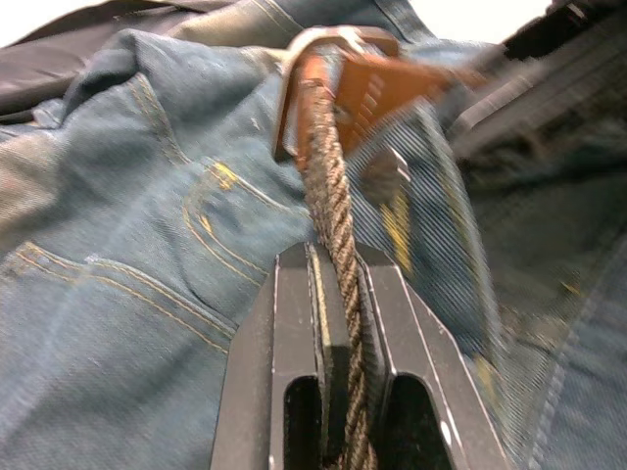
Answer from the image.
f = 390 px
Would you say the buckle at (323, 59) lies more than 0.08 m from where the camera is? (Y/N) Y
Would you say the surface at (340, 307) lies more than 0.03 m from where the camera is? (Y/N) Y
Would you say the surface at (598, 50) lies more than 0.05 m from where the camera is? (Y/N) Y
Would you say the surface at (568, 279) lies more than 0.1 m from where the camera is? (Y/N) Y
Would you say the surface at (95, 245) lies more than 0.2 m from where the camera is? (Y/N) N
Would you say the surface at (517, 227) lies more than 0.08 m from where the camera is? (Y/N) Y
